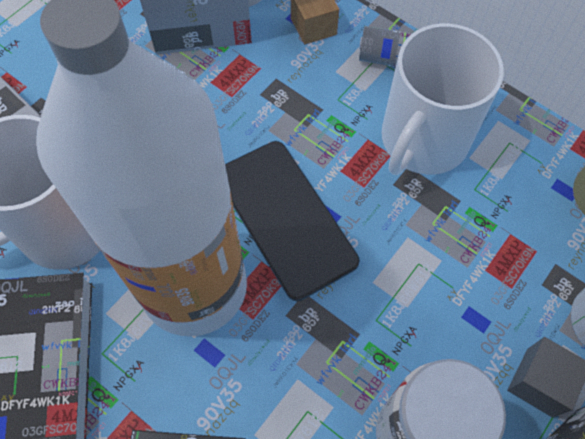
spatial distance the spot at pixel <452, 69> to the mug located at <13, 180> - 38.1 cm.
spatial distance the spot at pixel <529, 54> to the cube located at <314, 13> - 56.1 cm.
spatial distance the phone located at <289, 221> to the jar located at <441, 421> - 23.1 cm.
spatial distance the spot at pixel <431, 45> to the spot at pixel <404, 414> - 31.6 cm.
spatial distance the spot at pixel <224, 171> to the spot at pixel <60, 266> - 24.0 cm.
